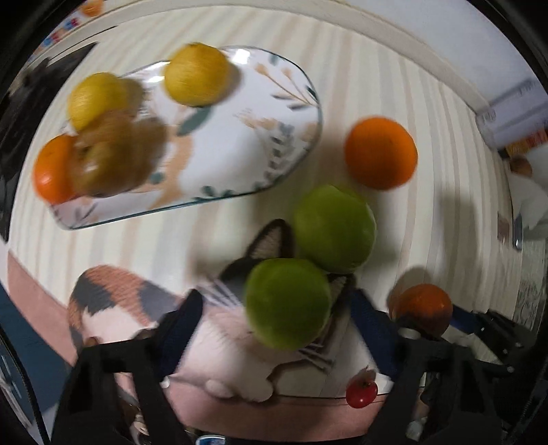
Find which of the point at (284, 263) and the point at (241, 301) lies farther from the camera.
point at (241, 301)
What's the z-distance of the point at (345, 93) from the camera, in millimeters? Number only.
179
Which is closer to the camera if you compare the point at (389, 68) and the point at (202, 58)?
point at (202, 58)
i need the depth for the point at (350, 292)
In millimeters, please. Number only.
163
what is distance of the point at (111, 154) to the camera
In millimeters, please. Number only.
97
